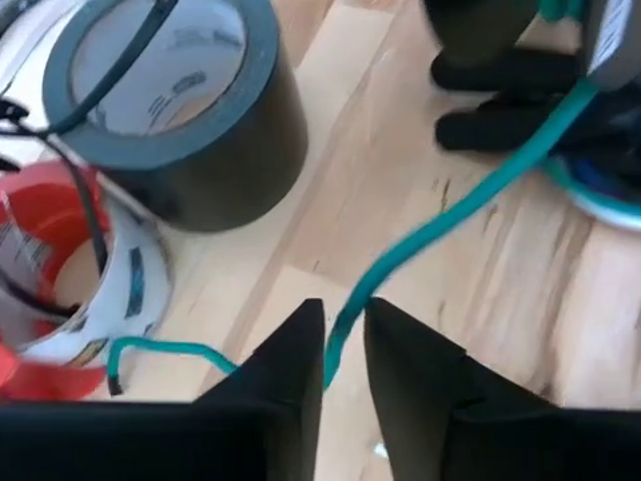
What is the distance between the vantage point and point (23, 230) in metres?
0.20

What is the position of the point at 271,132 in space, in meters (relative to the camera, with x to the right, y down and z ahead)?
(-0.021, -0.046, 0.184)

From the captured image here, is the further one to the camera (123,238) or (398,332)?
(123,238)

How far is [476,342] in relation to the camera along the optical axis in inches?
7.62

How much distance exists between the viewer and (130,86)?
0.20m

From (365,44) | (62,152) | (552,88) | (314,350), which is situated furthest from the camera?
(365,44)

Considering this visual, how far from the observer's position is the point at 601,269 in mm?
197

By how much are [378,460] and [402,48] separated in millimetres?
213

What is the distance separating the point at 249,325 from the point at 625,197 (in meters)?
0.18

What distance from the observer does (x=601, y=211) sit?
0.19 m

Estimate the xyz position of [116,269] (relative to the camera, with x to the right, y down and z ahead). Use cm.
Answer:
(-8.4, 1.2, 17.2)

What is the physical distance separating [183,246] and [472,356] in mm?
151

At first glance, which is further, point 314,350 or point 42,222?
point 42,222

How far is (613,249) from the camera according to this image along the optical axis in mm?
199

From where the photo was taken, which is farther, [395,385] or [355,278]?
[355,278]

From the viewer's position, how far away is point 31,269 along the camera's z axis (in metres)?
0.20

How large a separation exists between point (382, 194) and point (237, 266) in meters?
0.08

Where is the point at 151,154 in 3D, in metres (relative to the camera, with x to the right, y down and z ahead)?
(-0.064, -0.033, 0.160)

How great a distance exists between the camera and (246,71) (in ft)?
0.54

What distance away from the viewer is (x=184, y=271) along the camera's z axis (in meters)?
0.22

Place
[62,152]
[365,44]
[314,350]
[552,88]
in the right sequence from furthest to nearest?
[365,44] → [552,88] → [62,152] → [314,350]

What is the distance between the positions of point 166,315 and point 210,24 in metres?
0.14

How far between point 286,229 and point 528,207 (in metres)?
0.12
